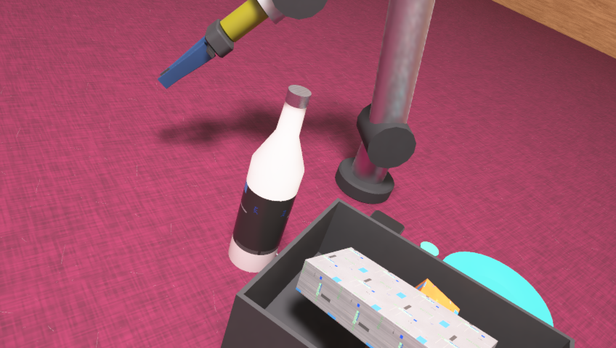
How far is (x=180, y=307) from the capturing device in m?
0.608

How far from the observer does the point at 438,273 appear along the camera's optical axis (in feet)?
2.160

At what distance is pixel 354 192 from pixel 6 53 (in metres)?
0.842

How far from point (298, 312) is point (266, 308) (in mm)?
49

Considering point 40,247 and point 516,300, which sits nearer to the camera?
point 40,247

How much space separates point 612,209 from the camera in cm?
122.1

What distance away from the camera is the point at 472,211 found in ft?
3.326

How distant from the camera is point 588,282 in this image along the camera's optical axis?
0.918 metres

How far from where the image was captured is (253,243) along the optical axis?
655 millimetres

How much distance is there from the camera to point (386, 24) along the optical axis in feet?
2.494

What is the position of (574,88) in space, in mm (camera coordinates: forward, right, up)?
(2191, 1323, 426)

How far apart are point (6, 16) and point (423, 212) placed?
3.792 feet

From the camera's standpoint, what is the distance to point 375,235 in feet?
2.265

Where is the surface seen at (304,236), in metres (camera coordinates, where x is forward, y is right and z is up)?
(0.621, -0.005, -0.088)

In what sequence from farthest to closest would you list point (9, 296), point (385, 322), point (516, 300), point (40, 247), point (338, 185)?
point (338, 185)
point (516, 300)
point (40, 247)
point (9, 296)
point (385, 322)

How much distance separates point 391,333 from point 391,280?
0.332 ft

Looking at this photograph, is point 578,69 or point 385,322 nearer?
point 385,322
